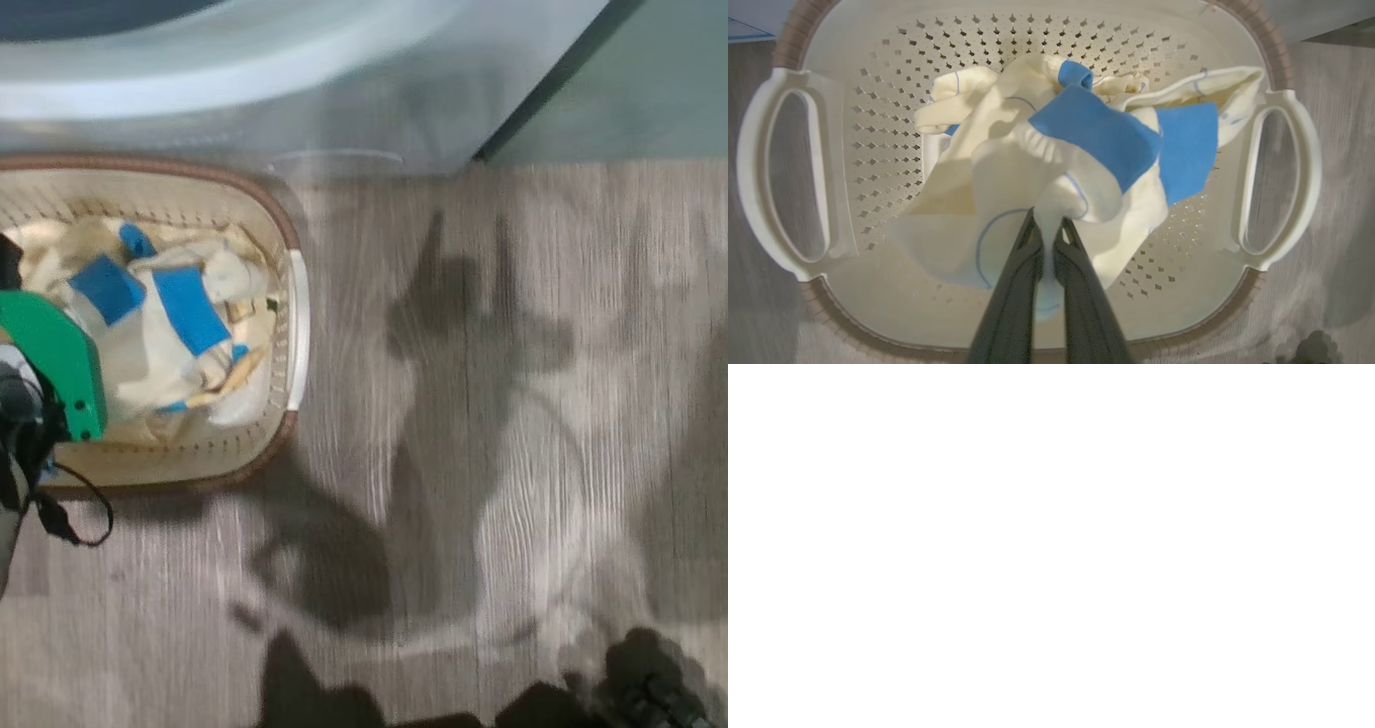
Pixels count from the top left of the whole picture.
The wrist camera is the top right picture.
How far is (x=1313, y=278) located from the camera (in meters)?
0.382

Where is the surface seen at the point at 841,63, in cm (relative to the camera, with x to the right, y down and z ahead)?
(-14.8, -8.2, 16.8)

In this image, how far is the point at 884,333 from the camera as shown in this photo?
0.532ft

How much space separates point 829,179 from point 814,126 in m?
0.039

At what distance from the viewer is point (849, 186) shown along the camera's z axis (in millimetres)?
193

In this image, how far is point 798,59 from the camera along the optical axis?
0.469 ft

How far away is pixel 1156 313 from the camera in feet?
0.594

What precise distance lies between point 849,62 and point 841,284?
16.1cm

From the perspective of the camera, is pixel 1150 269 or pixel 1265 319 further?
pixel 1265 319

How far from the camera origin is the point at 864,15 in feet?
0.490

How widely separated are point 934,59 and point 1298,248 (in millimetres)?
560

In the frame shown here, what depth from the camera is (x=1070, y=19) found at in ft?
0.531

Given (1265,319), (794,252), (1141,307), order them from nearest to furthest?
(794,252), (1141,307), (1265,319)

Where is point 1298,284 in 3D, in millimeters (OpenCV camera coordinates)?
(407, 175, 380)

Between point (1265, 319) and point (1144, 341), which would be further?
point (1265, 319)

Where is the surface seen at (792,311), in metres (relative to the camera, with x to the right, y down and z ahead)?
(-0.328, 0.171, 0.295)

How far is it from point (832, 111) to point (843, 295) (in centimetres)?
13.4

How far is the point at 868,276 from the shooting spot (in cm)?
18.7

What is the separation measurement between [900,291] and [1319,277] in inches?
23.79

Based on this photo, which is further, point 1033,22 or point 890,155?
point 890,155

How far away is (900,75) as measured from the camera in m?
0.207

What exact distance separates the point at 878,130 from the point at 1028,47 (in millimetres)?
151

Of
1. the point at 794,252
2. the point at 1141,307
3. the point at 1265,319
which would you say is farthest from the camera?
the point at 1265,319
